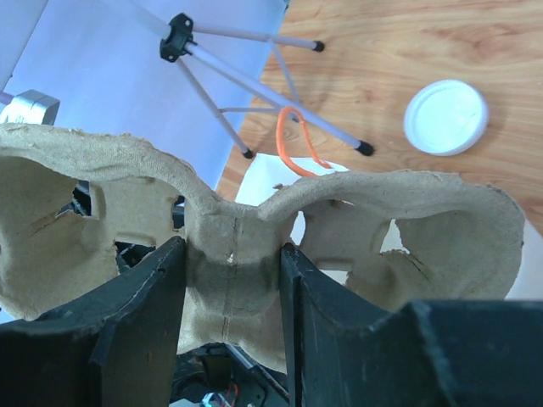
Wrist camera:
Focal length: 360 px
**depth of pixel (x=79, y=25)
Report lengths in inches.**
23.6 inches.

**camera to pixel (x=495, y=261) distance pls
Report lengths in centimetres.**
13.2 centimetres.

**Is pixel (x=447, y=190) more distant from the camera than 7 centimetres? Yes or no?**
Yes.

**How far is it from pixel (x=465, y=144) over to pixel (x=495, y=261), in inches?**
14.6 inches.

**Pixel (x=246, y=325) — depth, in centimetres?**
14.5 centimetres.

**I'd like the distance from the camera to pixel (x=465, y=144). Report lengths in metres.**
0.455 metres.

